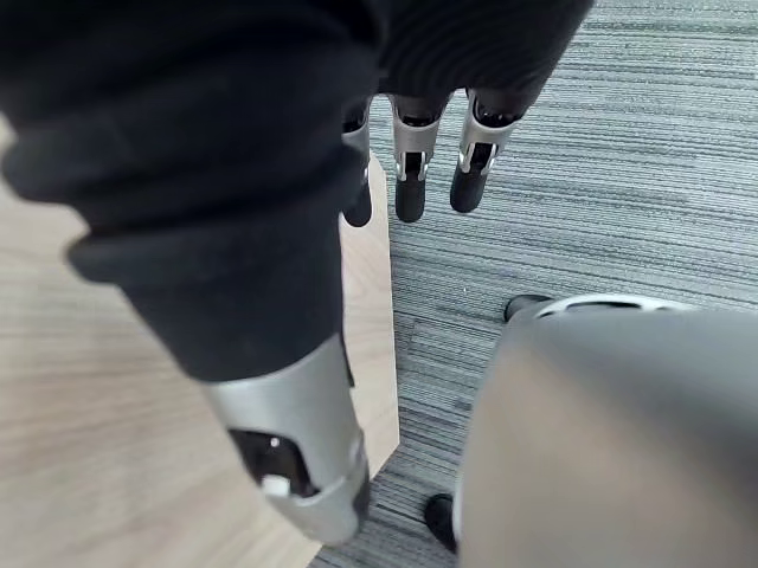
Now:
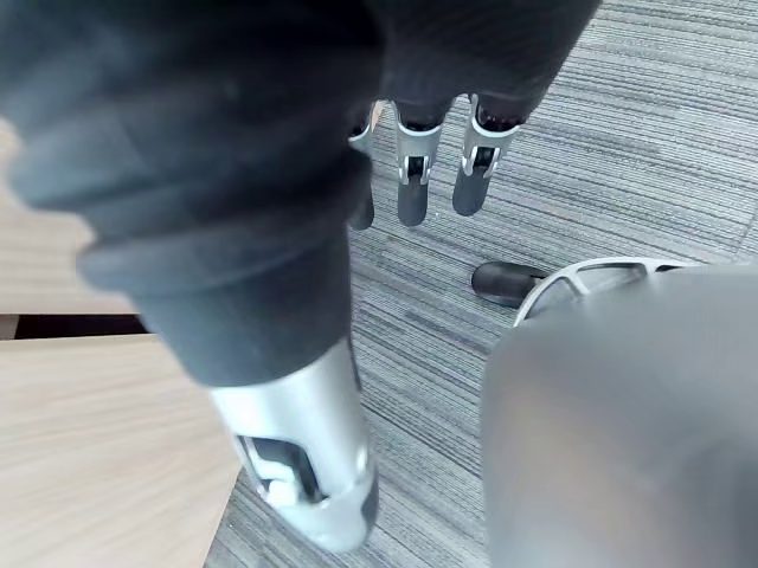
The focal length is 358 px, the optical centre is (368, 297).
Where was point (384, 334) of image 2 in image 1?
[432, 431]
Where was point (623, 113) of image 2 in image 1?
[642, 166]
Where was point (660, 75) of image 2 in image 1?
[668, 127]
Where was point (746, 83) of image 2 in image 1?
[753, 127]
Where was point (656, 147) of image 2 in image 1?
[684, 196]
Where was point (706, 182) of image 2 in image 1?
[742, 225]
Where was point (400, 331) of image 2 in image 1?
[452, 426]
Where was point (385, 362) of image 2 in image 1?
[441, 466]
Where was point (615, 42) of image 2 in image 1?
[616, 100]
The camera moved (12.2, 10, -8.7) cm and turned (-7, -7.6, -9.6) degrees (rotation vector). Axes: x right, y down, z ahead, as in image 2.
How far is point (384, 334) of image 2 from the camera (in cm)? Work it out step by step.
Match in image 1: (432, 431)
Lens distortion: small
With the camera's turn undone = (432, 431) rotated by (7, 7.6, 9.6) degrees = (459, 399)
Shift in x = 459 − 384 = 75 px
Pixels from centre = 459 − 368 = 91 px
Depth = (focal length × move right − pixels from centre × move ahead) / shift = (358 × 12.2 − 91 × (-8.7)) / 75 = (4367.6 − (-791.7)) / 75 = 5159.3 / 75 = 68.8 cm
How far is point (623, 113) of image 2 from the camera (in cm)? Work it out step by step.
Match in image 1: (642, 166)
Lens distortion: small
With the camera's turn undone = (642, 166) rotated by (7, 7.6, 9.6) degrees = (770, 155)
Shift in x = 770 − 623 = 147 px
Pixels from centre = 770 − 368 = 402 px
Depth = (focal length × move right − pixels from centre × move ahead) / shift = (358 × 12.2 − 402 × (-8.7)) / 147 = (4367.6 − (-3497.4)) / 147 = 7865 / 147 = 53.5 cm
